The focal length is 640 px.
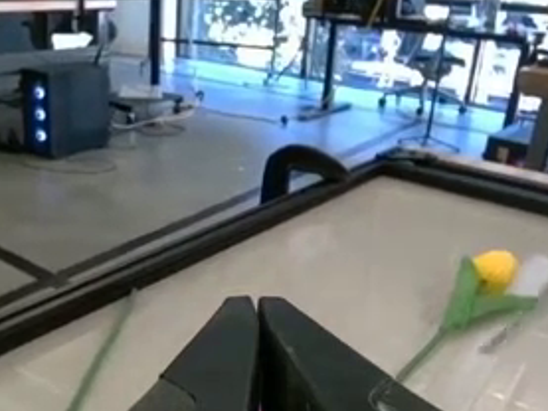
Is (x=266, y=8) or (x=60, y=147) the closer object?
(x=60, y=147)

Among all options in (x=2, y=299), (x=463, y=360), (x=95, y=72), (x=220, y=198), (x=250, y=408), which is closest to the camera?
(x=250, y=408)

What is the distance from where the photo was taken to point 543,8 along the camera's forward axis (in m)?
4.304

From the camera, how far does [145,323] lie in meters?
0.451

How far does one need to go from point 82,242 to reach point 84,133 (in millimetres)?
1255

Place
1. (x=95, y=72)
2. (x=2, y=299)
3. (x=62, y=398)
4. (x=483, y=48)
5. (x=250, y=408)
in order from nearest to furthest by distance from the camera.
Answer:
1. (x=250, y=408)
2. (x=62, y=398)
3. (x=2, y=299)
4. (x=95, y=72)
5. (x=483, y=48)

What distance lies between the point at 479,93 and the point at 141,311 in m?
4.631

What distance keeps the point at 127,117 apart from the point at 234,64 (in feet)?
5.177

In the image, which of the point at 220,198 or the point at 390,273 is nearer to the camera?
the point at 390,273

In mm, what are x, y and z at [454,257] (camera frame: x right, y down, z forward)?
(163, 49, 613)

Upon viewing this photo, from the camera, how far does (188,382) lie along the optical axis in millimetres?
73

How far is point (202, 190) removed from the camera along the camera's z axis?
318.1 centimetres

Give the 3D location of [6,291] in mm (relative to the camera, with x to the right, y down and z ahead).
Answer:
(-902, 290, 2063)

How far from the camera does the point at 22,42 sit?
352.3cm

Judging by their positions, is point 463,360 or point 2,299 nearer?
point 463,360

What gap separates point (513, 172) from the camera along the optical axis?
85.5 cm

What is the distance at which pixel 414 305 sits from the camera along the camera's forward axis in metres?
0.517

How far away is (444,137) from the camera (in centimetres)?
447.0

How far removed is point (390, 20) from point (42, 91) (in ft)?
7.359

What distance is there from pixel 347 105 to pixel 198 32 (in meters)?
1.422

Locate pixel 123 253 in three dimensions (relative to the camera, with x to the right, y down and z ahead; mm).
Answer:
(-588, 188, 2433)

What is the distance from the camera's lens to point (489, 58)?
465.4 centimetres

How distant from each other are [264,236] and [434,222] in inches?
7.54
